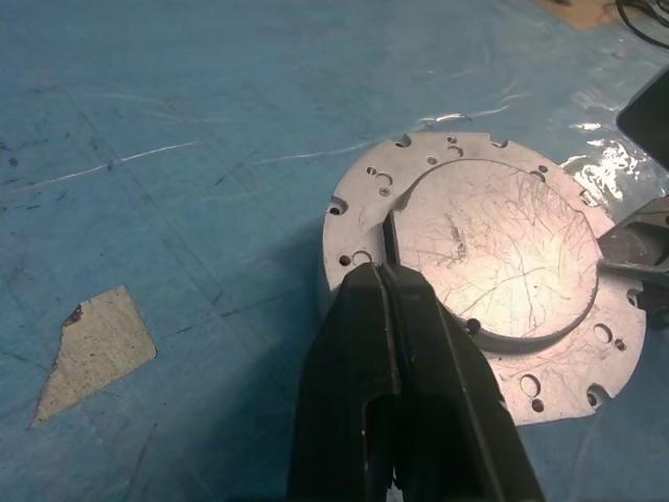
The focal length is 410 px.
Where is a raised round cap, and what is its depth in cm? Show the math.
Pixel: (491, 263)
Edge pixels: (425, 174), (579, 322)
Span in pixels = √((579 - 425)² + (322 - 174)²) = 214 px
True span ≈ 6.0 cm
Distance = focal length × true span / span in pixels = 410 × 6.0 / 214 = 11.5 cm
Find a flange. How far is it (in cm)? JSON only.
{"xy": [361, 224], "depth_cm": 12.2}
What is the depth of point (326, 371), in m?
0.063
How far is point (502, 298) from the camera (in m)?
0.110
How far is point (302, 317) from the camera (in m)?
0.131
